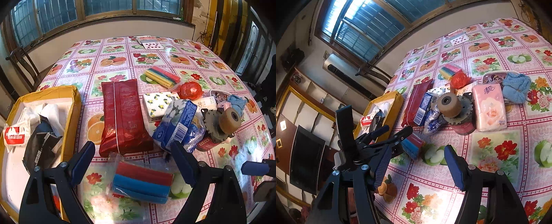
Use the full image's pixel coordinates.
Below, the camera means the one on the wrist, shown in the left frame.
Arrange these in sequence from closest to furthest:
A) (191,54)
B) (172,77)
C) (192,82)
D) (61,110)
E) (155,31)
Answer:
(192,82) < (61,110) < (172,77) < (191,54) < (155,31)

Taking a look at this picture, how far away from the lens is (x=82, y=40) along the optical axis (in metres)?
0.93

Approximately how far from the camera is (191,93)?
178mm

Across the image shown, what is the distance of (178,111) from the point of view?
0.424 ft

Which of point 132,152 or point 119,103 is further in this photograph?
point 119,103

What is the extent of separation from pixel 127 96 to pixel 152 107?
0.174 feet

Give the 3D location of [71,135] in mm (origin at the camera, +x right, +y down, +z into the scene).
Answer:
(-98, 37, 149)

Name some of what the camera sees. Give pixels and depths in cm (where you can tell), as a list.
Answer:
- red-and-blue sponge pack (143, 183): 11.9 cm
- long red packet (122, 117): 17.3 cm
- blue tissue pack (176, 127): 11.9 cm
- flowered worktop (121, 59): 33.5 cm
- black wrapper (39, 146)
- tan roller (226, 122)

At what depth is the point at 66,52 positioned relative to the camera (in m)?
0.39

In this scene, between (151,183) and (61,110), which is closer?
(151,183)

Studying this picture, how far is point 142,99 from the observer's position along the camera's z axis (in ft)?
0.74

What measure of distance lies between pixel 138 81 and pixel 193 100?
139mm

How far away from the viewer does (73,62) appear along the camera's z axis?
32.8cm

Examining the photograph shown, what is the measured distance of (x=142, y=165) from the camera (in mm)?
149

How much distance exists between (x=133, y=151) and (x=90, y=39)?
1.31 meters

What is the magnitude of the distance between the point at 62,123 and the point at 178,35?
147.6 centimetres

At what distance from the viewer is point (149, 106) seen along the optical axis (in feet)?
0.60

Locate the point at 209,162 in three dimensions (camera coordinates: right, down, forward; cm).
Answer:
(14.1, 9.1, 14.1)
